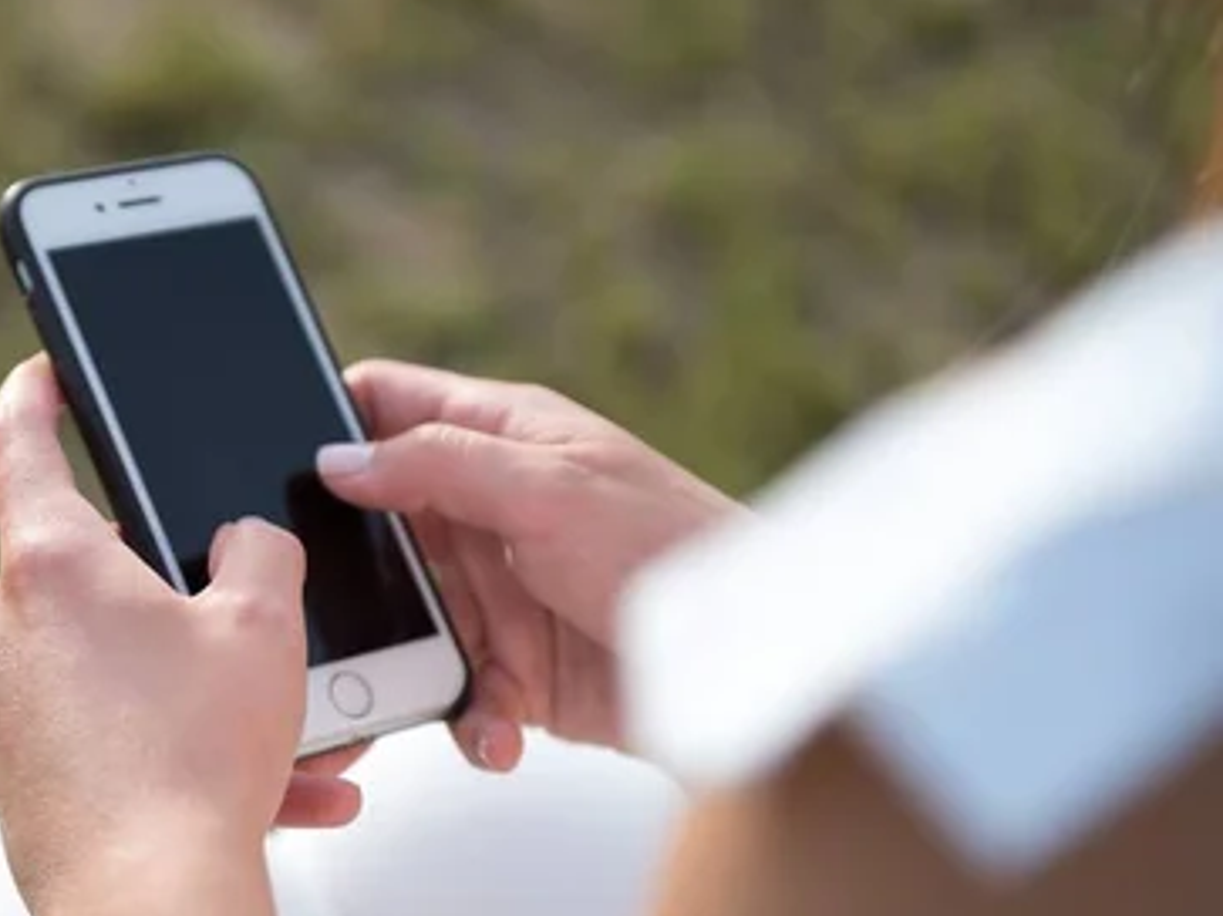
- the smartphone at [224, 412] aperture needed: 6 centimetres
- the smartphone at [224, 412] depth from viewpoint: 78 centimetres
